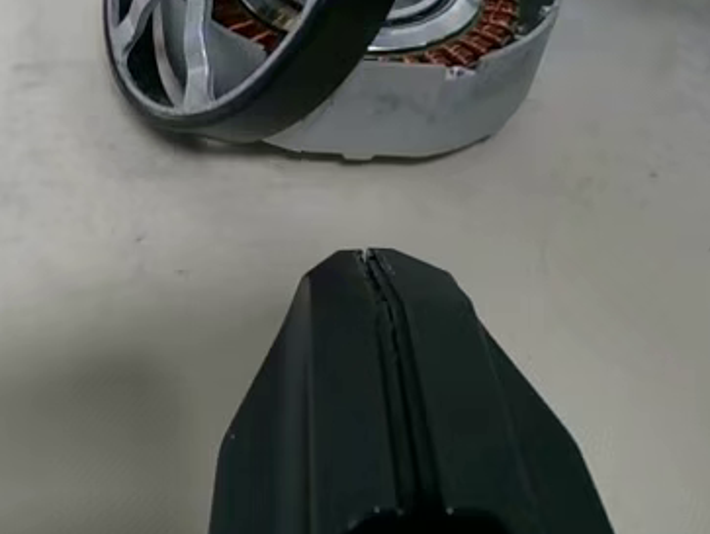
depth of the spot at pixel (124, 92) 163 millimetres
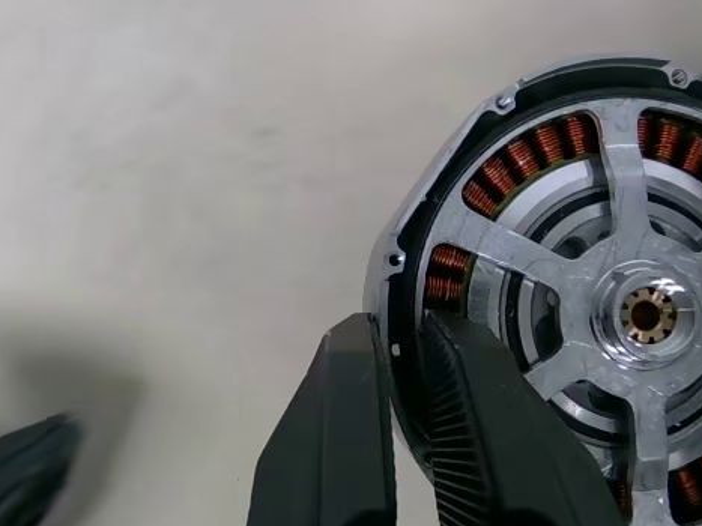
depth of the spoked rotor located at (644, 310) 93 millimetres
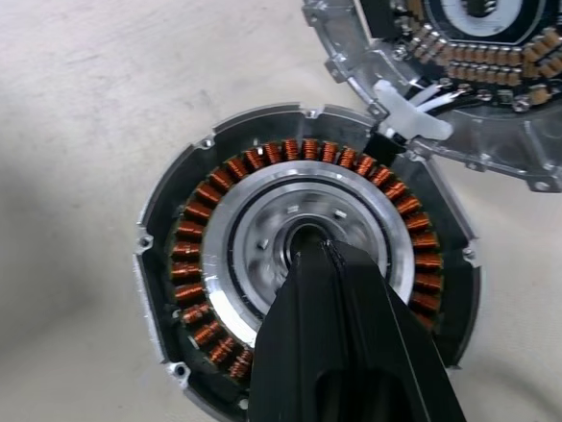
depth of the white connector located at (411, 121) 107 millimetres
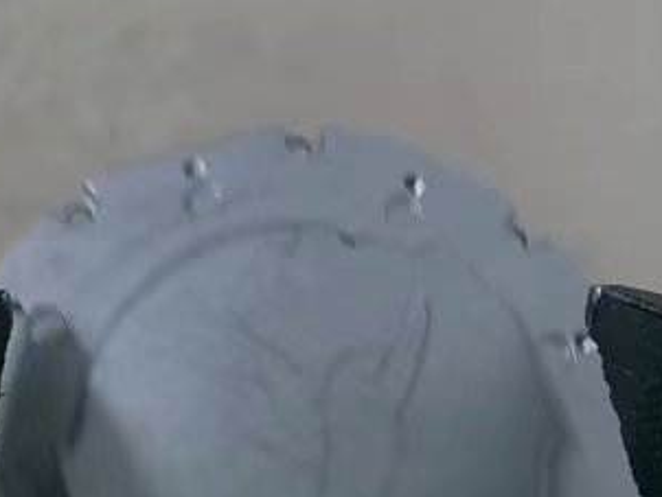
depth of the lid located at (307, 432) 94 millimetres
